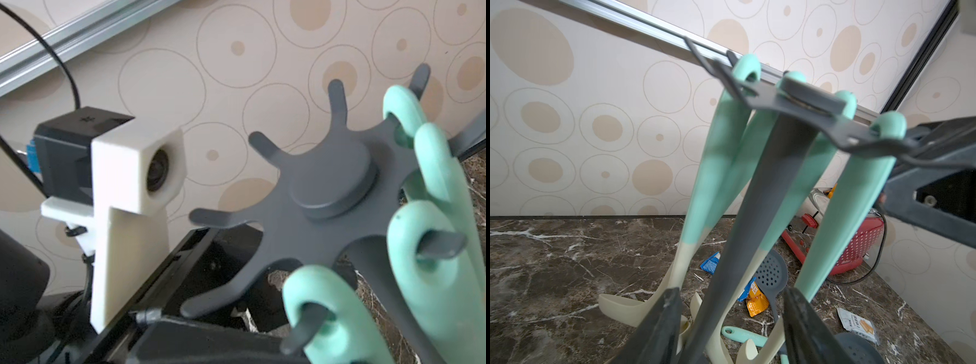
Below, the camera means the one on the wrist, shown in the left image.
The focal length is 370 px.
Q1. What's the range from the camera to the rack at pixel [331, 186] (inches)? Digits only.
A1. 3.9

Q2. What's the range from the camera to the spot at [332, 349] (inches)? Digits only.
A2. 3.4

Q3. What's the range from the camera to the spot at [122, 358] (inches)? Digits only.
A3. 6.8

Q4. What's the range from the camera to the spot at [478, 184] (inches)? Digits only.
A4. 20.6

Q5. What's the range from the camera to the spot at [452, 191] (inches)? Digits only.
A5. 3.3

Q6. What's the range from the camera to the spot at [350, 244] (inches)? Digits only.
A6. 3.6

